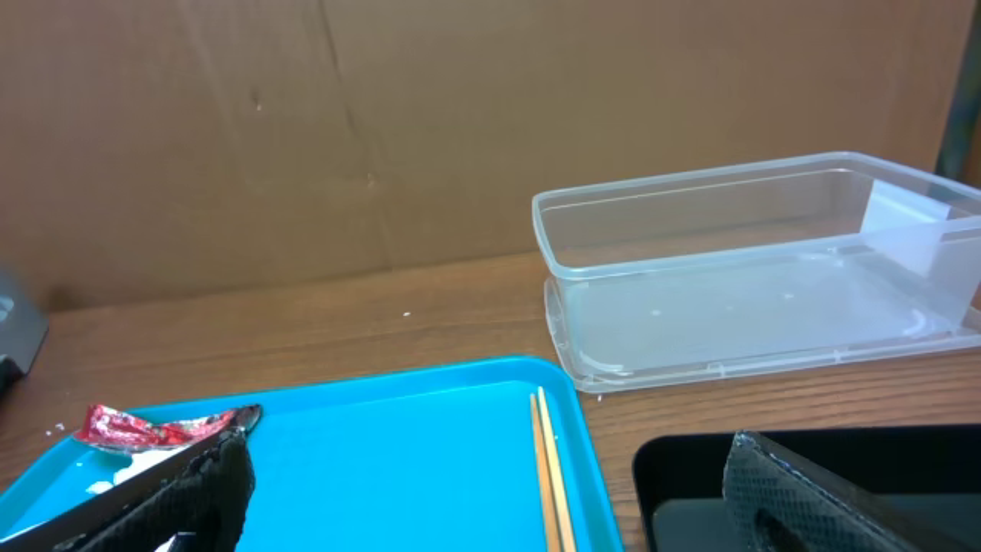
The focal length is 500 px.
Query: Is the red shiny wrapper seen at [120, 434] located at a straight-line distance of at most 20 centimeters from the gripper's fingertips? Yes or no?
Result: no
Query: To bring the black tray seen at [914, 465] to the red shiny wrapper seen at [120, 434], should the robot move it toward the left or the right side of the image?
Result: left
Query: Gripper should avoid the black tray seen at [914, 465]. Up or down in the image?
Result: up
